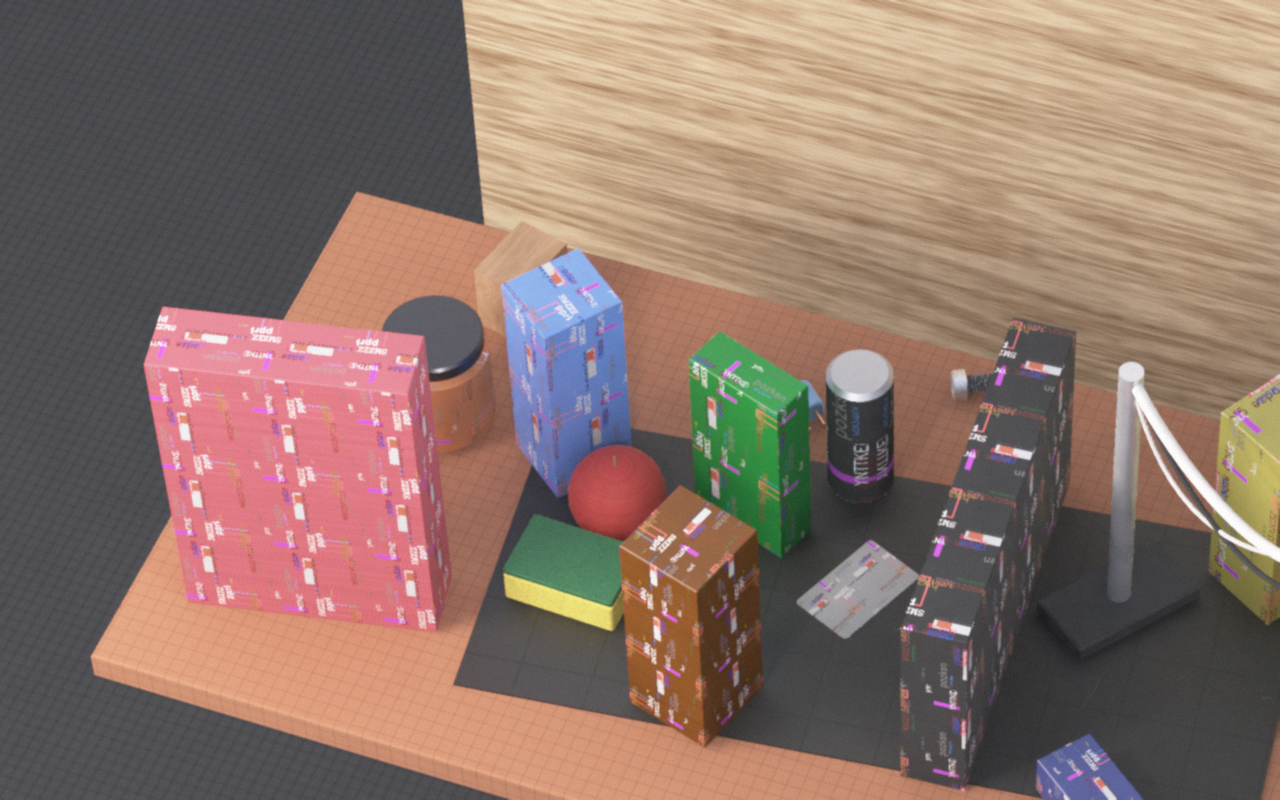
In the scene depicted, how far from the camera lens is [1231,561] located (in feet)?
12.236

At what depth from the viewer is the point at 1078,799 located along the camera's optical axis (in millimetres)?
3589

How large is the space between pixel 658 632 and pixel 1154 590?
1.344 feet

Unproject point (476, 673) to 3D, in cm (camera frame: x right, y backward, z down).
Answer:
(-12.7, -373.6, 21.2)

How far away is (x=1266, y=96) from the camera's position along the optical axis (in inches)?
155.43

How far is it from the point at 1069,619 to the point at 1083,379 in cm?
61.1

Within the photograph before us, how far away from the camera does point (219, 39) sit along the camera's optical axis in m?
5.277

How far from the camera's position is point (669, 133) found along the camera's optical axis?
426.6 cm

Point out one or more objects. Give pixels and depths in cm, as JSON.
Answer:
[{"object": "card", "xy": [857, 589], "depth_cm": 377.3}]

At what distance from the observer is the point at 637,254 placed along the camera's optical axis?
173.65 inches

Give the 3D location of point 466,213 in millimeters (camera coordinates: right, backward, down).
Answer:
(-184, -5096, -198)

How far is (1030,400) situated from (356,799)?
3.878 feet

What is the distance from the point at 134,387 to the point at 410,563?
1311 mm

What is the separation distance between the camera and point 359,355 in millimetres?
3570

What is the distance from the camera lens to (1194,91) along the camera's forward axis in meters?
3.975

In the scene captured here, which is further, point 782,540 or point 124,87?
point 124,87

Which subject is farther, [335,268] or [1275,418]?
[335,268]

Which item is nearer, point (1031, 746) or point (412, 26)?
point (1031, 746)
